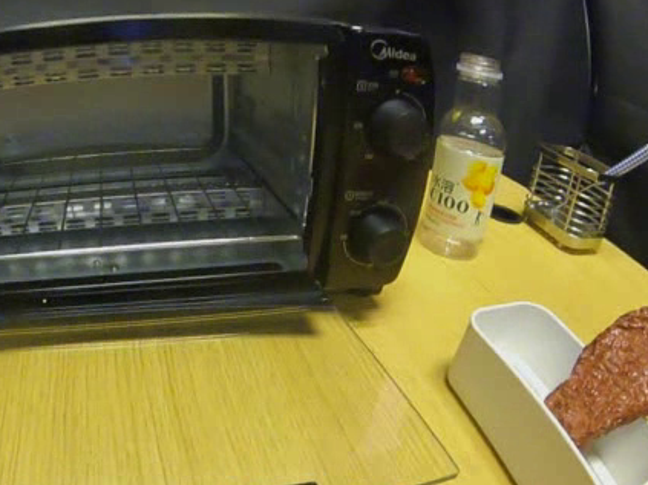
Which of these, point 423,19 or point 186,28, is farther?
point 423,19

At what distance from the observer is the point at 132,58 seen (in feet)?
0.670

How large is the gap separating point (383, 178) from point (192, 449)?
18.2 centimetres

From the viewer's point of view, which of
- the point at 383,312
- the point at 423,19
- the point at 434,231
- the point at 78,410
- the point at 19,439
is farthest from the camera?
the point at 423,19

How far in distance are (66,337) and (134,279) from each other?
0.057 meters

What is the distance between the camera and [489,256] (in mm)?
438

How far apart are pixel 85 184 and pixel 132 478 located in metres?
0.266

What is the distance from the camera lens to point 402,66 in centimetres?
23.9

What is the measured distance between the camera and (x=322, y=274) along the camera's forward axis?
0.285 m

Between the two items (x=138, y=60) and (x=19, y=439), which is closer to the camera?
(x=19, y=439)

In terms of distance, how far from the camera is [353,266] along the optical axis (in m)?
0.289

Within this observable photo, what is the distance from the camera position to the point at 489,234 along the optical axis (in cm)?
48.3

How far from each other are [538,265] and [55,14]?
0.576 m

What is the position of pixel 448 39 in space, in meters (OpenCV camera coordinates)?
(0.227, -0.355, 0.700)

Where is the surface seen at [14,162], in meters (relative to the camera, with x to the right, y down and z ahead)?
(-0.262, -0.089, 0.363)

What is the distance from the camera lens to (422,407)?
0.808 feet

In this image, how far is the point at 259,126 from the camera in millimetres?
337

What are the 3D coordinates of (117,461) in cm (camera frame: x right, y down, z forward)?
(-8.3, 10.8, 17.7)

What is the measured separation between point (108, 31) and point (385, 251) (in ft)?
0.627

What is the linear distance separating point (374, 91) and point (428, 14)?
55.1 centimetres

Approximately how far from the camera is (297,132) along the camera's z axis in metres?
0.276

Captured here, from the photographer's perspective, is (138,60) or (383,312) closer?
(138,60)

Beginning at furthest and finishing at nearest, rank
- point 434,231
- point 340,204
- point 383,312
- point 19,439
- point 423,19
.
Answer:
point 423,19, point 434,231, point 383,312, point 340,204, point 19,439
